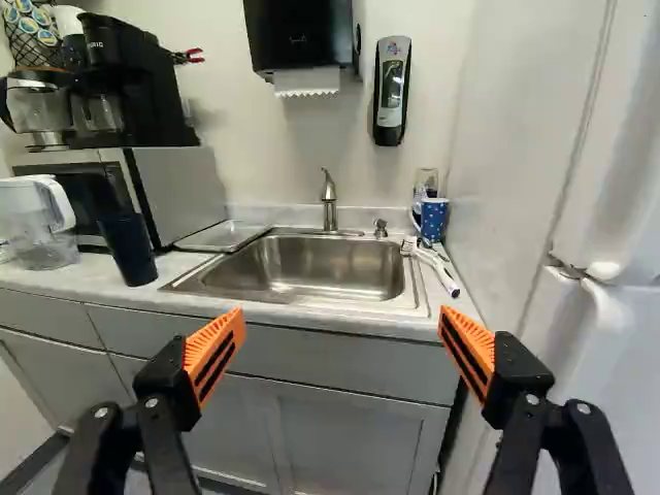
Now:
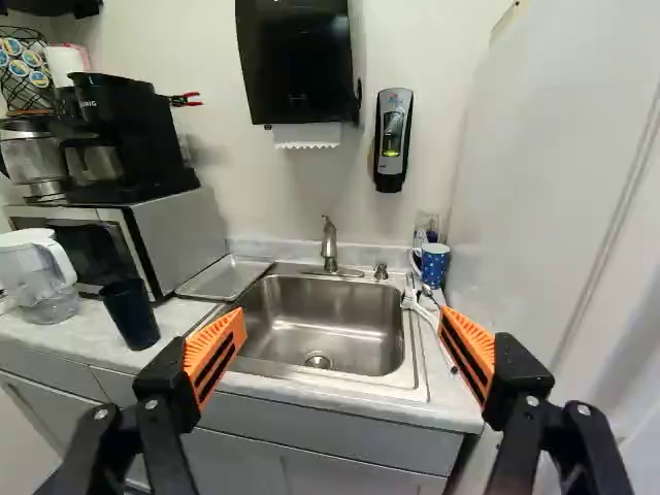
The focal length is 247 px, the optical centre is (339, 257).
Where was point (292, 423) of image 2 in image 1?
[291, 351]
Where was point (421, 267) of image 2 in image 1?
[420, 222]
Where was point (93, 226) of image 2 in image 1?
[94, 175]
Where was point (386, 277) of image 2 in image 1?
[385, 235]
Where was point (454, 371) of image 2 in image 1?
[455, 295]
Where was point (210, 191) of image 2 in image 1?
[210, 151]
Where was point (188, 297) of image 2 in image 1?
[187, 249]
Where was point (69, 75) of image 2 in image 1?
[78, 17]
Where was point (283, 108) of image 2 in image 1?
[283, 52]
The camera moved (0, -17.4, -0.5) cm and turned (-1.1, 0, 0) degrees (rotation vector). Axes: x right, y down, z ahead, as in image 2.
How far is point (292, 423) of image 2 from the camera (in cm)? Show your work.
Match in image 1: (291, 351)
Lens distortion: small
With the camera's turn undone = (291, 351) rotated by (1.1, 0, 0) degrees = (291, 346)
Parallax in y = 346 - 423 = -77 px
Pixels from centre = 346 - 257 = 89 px
Depth = (focal length * move down - pixels from centre * move ahead) / parallax = (247 * (-17.4) - 89 * (-0.5)) / (-77) = (-4297.8 - (-44.5)) / (-77) = -4253.3 / (-77) = 55.2 cm
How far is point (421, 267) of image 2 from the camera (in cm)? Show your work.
Match in image 1: (420, 222)
Lens distortion: small
With the camera's turn undone = (420, 222) rotated by (1.1, 0, 0) degrees = (420, 217)
Parallax in y = 217 - 267 = -50 px
Pixels from centre = 217 - 257 = -40 px
Depth = (focal length * move down - pixels from centre * move ahead) / parallax = (247 * (-17.4) - (-40) * (-0.5)) / (-50) = (-4297.8 - 20) / (-50) = -4317.8 / (-50) = 86.4 cm
